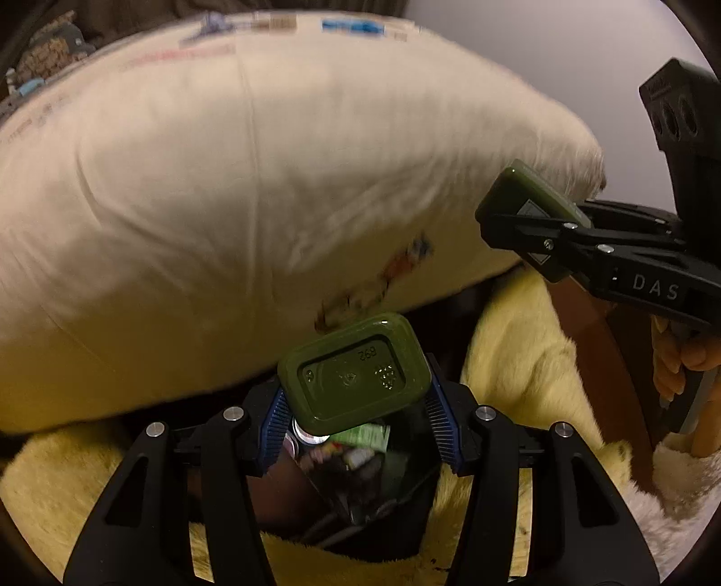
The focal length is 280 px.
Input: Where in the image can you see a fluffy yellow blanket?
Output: column 531, row 361
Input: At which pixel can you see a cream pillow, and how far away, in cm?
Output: column 253, row 199, 11.8 cm
